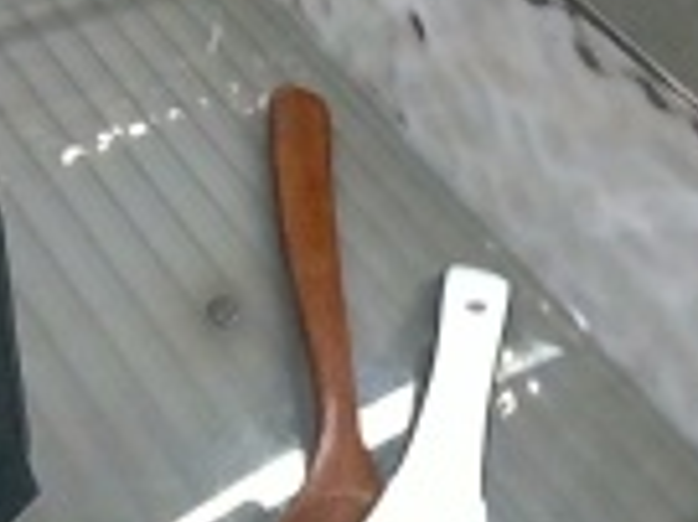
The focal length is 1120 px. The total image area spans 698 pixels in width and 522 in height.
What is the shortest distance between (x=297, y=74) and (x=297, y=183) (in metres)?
0.05

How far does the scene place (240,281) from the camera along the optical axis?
0.876 feet

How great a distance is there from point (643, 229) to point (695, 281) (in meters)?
0.02

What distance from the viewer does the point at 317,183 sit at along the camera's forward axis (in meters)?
0.27

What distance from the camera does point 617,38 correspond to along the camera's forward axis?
0.23 m

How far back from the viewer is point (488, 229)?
28.8 cm

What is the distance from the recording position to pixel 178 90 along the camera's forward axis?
0.30m

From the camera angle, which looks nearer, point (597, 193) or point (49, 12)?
point (597, 193)

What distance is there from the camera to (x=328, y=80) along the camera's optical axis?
314 mm

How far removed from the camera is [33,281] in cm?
25.9

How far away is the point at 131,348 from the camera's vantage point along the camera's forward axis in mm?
251

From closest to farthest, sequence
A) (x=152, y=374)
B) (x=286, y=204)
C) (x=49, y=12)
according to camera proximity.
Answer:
(x=152, y=374)
(x=286, y=204)
(x=49, y=12)

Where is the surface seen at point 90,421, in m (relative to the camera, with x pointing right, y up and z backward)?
(-0.053, -0.033, -0.239)

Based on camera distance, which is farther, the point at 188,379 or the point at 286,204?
the point at 286,204

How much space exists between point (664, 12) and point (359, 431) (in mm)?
169

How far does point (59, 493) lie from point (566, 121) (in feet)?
0.44

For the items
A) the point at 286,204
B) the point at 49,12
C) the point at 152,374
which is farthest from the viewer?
the point at 49,12

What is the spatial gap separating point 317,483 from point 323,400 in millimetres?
22

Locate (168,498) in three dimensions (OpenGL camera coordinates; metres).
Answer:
(-0.035, -0.047, -0.231)

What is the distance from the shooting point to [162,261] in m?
0.27

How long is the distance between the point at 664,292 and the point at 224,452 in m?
0.10

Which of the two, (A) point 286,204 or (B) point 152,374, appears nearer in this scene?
(B) point 152,374

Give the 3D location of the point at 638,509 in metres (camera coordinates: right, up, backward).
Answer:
(0.064, -0.055, -0.244)
